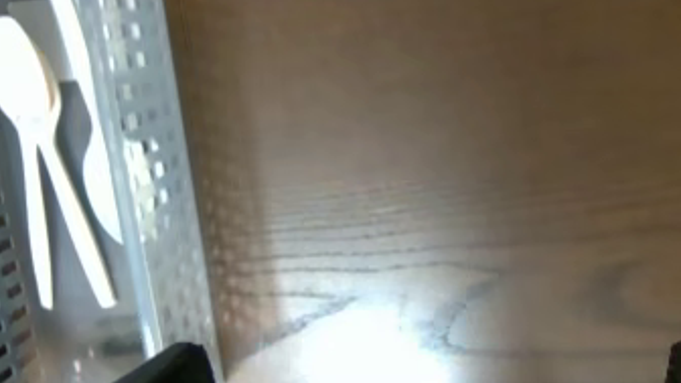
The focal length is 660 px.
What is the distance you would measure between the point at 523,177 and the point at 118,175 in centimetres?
20.2

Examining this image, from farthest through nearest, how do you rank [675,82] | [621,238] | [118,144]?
[621,238]
[675,82]
[118,144]

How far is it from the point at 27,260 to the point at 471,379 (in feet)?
0.867

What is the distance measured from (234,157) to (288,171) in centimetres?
3.2

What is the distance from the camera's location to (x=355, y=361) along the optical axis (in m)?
0.395

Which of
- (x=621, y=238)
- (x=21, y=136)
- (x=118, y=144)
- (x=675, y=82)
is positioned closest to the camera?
(x=118, y=144)

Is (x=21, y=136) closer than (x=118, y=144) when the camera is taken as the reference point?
No

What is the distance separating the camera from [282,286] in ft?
1.284

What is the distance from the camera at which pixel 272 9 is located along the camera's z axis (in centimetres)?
35.4

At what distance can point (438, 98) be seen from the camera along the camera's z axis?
35.0cm

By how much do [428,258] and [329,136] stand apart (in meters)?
0.088

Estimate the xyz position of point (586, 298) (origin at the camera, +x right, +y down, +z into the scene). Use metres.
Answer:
(0.140, 0.061, 0.362)

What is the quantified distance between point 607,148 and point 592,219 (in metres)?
0.040

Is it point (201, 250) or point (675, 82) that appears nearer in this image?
point (675, 82)

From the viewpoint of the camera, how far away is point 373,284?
15.03 inches

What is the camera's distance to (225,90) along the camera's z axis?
0.369m

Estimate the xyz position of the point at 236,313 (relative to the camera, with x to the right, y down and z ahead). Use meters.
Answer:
(-0.059, 0.071, 0.400)

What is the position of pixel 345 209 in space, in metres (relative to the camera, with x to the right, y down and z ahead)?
(0.004, 0.010, 0.374)

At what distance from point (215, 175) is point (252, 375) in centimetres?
12.3

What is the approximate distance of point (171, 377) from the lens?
0.287 ft

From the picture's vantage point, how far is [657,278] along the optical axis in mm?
353

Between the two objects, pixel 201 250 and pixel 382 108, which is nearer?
pixel 382 108

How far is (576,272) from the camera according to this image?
0.360m
